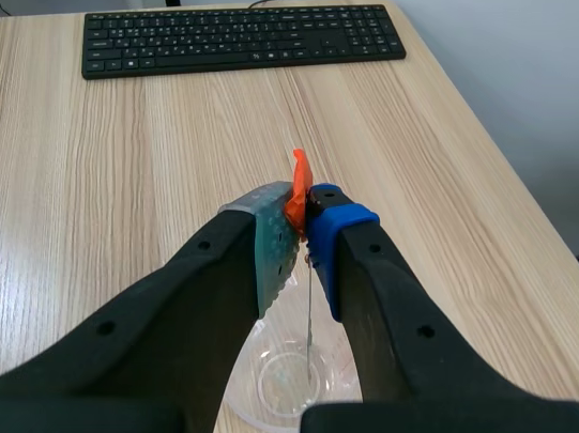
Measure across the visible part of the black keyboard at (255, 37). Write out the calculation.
Physical size ≈ 41.1 cm
Opposite edges: (84, 47), (394, 29)
Size in the image = sqrt((394 - 84)^2 + (47 - 29)^2) = 311 px
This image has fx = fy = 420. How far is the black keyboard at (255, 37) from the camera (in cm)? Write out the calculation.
Depth = focal length * physical size / size in the image = 420 * 41.1 / 311 = 55.5 cm
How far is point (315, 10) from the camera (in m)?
0.613
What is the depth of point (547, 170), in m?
0.790
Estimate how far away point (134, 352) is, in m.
0.060
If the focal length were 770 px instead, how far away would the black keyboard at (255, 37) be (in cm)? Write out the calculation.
Depth = focal length * physical size / size in the image = 770 * 41.1 / 311 = 101.8 cm
